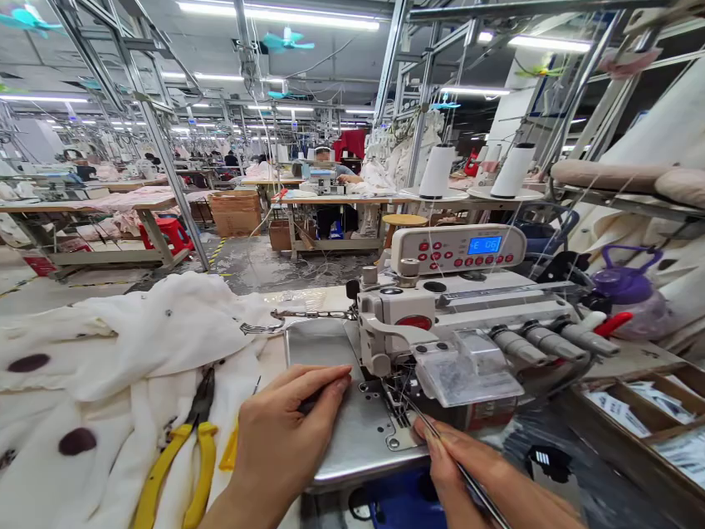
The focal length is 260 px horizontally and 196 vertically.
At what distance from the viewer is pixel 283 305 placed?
0.548 metres

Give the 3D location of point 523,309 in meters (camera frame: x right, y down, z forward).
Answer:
(0.160, 0.057, 0.250)

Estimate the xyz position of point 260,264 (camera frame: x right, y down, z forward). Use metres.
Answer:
(-0.871, -0.002, 2.399)

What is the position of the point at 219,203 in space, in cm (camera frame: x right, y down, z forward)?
(-160.1, -96.2, 307.7)

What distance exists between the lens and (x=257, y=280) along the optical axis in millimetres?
2126

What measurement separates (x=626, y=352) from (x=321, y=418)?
53.7cm

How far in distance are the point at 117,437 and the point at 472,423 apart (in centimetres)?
36.4

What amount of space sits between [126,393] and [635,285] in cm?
70.9

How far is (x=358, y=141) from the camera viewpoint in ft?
10.284

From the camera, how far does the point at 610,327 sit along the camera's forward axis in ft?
0.834

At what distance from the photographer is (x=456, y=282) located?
284mm

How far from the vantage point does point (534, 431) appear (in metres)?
0.304

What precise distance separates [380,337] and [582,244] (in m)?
0.692

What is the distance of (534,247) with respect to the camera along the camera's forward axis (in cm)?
44.4

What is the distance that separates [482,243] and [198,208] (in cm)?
414.5

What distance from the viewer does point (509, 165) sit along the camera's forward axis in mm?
478

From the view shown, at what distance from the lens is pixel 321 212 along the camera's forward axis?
2.368m
